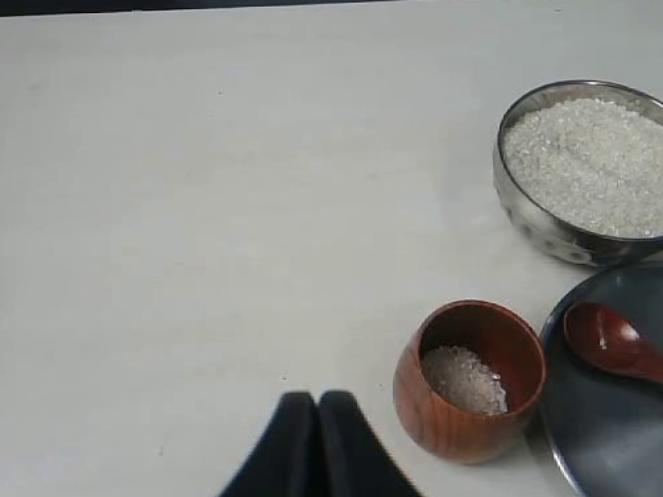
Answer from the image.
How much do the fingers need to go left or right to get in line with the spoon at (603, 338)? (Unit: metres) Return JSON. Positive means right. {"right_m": 0.184}
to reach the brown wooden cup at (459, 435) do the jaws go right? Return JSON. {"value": true}
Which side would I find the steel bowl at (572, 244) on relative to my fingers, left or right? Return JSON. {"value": "right"}
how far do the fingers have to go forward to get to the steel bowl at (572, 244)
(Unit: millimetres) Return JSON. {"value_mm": 282}
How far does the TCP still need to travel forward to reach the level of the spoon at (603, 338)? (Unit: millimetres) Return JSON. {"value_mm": 270}
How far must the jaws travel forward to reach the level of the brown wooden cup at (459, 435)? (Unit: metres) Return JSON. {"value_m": 0.175}
